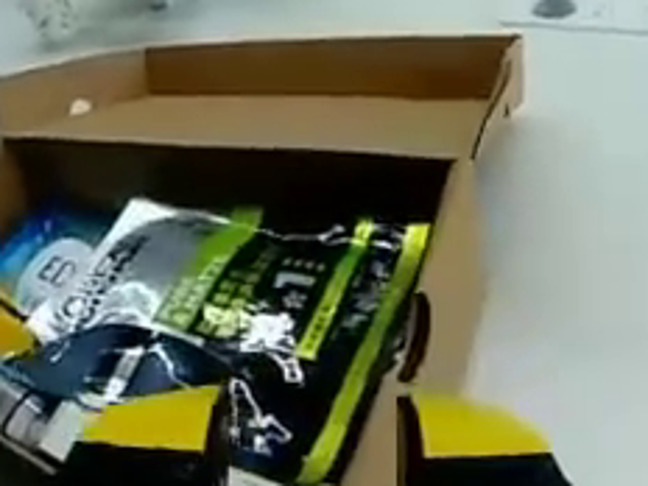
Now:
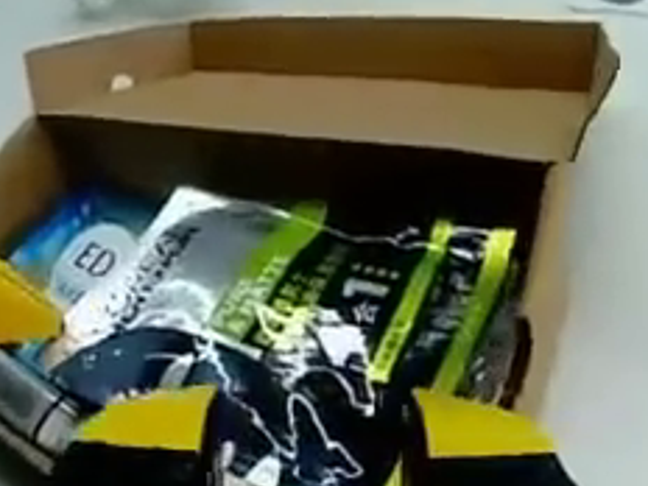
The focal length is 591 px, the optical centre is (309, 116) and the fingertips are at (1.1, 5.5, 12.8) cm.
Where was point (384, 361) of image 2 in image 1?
[312, 341]
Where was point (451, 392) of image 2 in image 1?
[374, 370]
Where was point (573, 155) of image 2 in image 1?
[474, 152]
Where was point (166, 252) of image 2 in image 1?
[119, 259]
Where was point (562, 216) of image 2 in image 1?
[469, 210]
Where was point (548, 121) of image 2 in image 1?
[455, 124]
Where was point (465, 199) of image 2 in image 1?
[382, 197]
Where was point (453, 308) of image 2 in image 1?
[374, 293]
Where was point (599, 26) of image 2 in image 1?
[517, 38]
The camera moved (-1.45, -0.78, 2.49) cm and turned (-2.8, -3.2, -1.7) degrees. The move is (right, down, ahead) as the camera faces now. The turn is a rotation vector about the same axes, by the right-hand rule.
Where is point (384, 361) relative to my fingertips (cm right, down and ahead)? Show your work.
Match in image 1: (312, 341)
Lens distortion: noticeable, but triangulation still works here
With the camera's turn undone = (312, 341) rotated by (2.8, 3.2, 1.7) degrees = (339, 309)
Shift in y = 309 - 361 = -52 px
Pixels from centre = 309 - 116 = 193 px
Depth = (focal length · move down - pixels from centre · move ahead) / shift = (591 · (-0.78) - 193 · 2.49) / (-52) = (-460.98 - 480.57) / (-52) = -941.55 / (-52) = 18.1 cm
Right of the camera ≈ 2.5 cm
Down from the camera ≈ 8.0 cm
From the fingertips = (right, down, depth) - fingertips = (2.5, 8.0, 18.1) - (1.1, 5.5, 12.8) = (1.4, 2.5, 5.3) cm
Between the fingers? no
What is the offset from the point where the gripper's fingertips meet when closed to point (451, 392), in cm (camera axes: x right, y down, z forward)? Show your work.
Match in image 1: (374, 370)
Lens distortion: too large to triangulate
Estimated depth ≈ 15.7 cm
Right of the camera ≈ 4.2 cm
Down from the camera ≈ 8.1 cm
From the fingertips = (right, down, depth) - fingertips = (4.2, 8.1, 15.7) - (1.1, 5.5, 12.8) = (3.1, 2.6, 2.9) cm
Between the fingers? no
